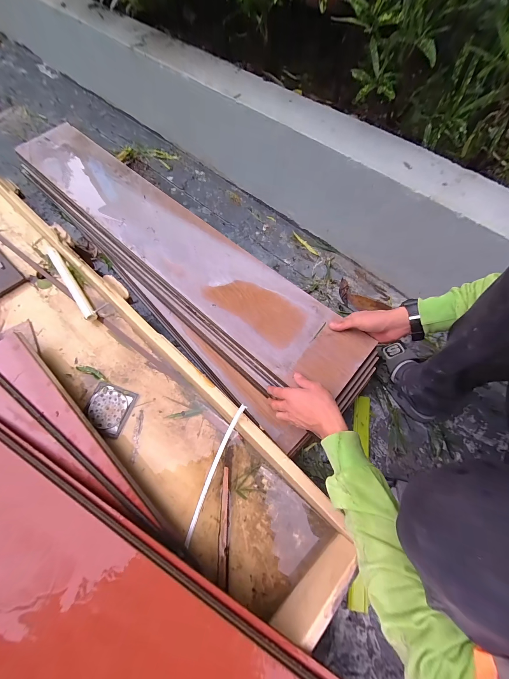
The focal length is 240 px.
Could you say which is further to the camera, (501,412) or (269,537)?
(501,412)

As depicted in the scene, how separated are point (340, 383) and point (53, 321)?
710 millimetres

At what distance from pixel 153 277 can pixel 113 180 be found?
0.380 meters

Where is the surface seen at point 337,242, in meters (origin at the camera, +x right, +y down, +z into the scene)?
(0.250, -0.294, 0.717)

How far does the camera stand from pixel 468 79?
0.461m

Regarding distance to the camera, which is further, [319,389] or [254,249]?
[254,249]

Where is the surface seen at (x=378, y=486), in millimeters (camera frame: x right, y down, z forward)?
(152, 181, 292)

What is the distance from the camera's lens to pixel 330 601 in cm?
35.1

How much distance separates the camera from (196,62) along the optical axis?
72.3cm

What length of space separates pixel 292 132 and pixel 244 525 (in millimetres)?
887

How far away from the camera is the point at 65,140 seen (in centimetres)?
77.2

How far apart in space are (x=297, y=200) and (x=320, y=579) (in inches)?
34.75

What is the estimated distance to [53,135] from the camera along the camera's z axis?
2.546 feet

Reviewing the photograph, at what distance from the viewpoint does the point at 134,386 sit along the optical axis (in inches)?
21.68

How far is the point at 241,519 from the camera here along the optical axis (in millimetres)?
455

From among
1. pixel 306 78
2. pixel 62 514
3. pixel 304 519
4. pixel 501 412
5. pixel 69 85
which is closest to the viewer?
pixel 62 514

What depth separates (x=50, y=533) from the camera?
37.7 cm

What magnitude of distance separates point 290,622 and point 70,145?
131.1 centimetres

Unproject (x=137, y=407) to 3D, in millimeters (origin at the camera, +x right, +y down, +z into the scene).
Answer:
(-262, 153, 531)

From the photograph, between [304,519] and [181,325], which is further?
[181,325]

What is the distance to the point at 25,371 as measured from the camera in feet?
1.649

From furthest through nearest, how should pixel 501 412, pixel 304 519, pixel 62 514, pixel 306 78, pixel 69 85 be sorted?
pixel 69 85, pixel 306 78, pixel 501 412, pixel 304 519, pixel 62 514

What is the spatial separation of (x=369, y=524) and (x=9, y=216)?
1.165m
